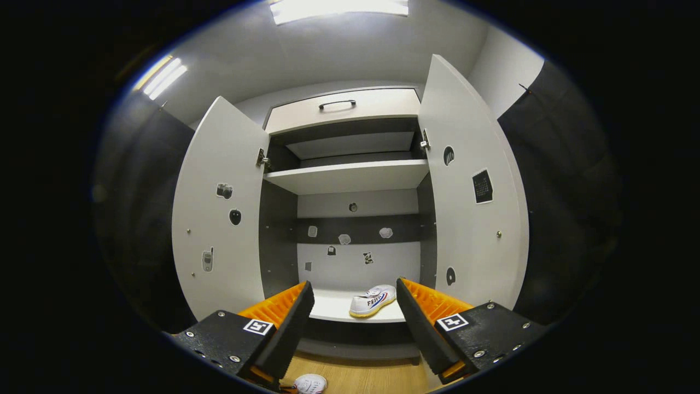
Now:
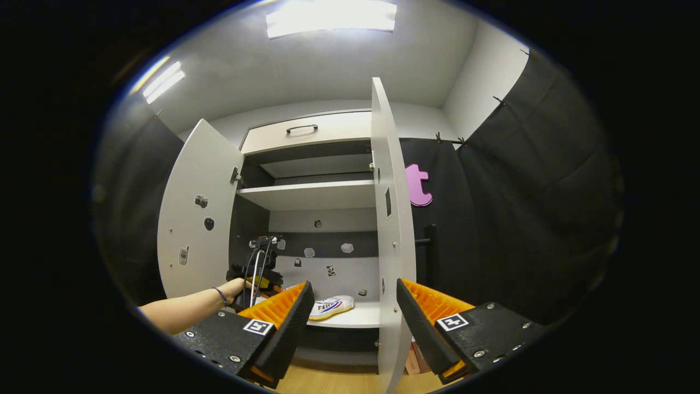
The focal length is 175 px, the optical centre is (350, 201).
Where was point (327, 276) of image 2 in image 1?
[364, 264]
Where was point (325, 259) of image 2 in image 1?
[362, 246]
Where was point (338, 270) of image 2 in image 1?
[376, 257]
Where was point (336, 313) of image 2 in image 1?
[382, 306]
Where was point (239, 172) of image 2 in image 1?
[265, 153]
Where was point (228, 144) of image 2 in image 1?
[251, 123]
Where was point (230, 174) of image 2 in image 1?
[256, 156]
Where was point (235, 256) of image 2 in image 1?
[265, 250]
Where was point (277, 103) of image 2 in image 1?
[291, 85]
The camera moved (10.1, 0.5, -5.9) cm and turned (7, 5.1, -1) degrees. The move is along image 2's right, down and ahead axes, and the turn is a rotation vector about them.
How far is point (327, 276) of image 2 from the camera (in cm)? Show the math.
In image 1: (364, 264)
Lens distortion: too large to triangulate
Estimated depth ≈ 76.8 cm
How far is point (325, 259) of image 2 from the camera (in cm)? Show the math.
In image 1: (362, 246)
Lens distortion: too large to triangulate
Estimated depth ≈ 79.7 cm
